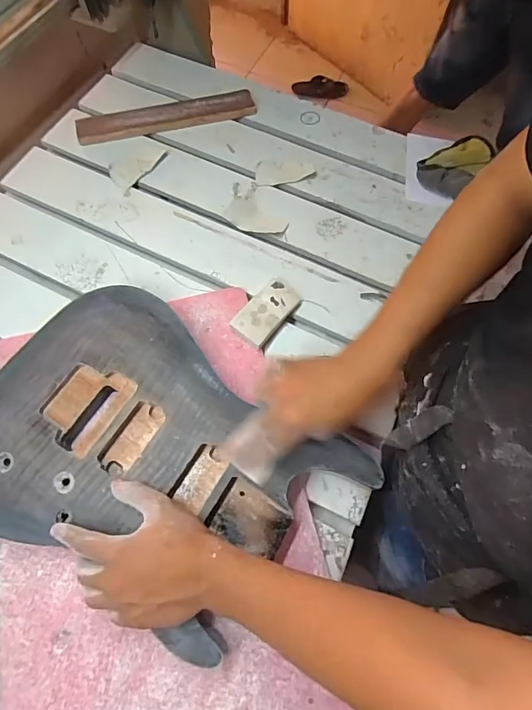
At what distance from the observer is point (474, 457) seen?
0.359 meters

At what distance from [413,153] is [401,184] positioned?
0.070 meters

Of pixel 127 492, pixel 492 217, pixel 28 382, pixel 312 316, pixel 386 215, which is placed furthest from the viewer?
pixel 386 215

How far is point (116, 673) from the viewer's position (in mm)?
449

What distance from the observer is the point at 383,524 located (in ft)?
1.875

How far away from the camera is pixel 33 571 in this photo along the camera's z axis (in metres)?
0.473

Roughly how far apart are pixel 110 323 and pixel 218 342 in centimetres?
13.7

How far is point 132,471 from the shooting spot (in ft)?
1.518

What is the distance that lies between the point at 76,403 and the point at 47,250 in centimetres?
25.9

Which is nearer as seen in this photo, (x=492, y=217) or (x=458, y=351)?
(x=492, y=217)

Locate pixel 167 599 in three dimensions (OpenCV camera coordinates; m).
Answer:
(-0.088, 0.216, 0.406)

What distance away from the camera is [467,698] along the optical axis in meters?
0.245

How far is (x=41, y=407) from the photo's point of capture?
1.597 ft

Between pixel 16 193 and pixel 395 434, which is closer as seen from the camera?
pixel 395 434

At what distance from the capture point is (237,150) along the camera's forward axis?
681mm

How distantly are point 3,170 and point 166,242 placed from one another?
1.082 ft

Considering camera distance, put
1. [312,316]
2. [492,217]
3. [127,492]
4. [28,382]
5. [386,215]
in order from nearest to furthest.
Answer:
[492,217] → [127,492] → [28,382] → [312,316] → [386,215]

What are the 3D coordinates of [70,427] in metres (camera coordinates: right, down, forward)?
(-0.221, 0.079, 0.490)

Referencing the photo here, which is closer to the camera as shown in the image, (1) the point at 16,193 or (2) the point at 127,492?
(2) the point at 127,492

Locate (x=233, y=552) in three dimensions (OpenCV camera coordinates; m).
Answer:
(-0.029, 0.172, 0.396)

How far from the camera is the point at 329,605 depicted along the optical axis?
0.316 metres

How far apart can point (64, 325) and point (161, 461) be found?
209 mm

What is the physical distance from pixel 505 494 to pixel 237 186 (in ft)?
1.796
